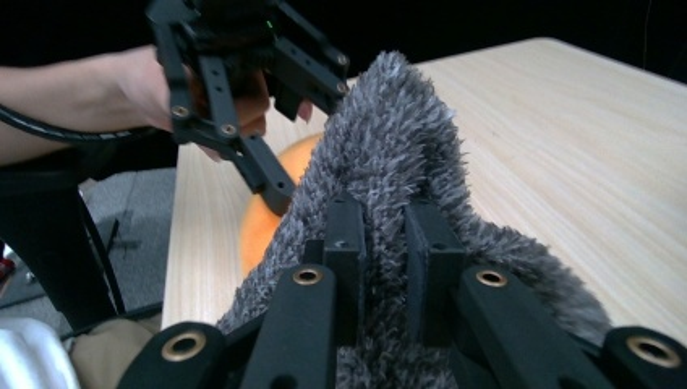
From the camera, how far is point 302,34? Point 302,34 sits about 0.210 m away.
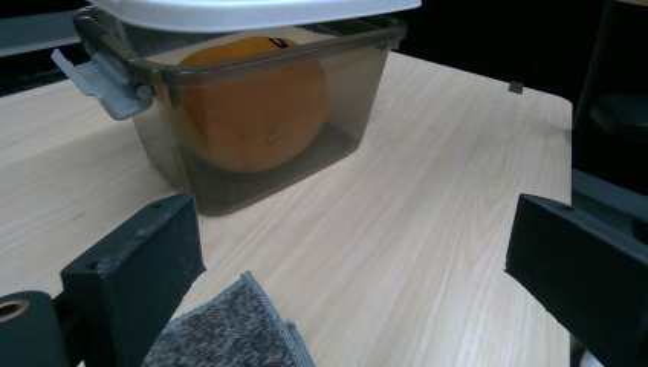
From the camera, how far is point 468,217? Point 468,217 sits about 0.290 m away.
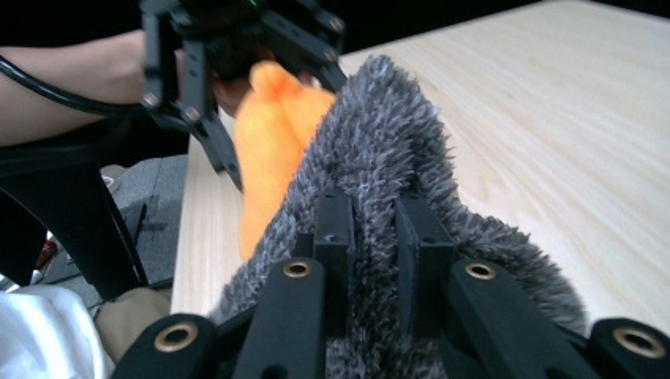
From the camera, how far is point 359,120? Point 359,120 sits about 0.094 m away.
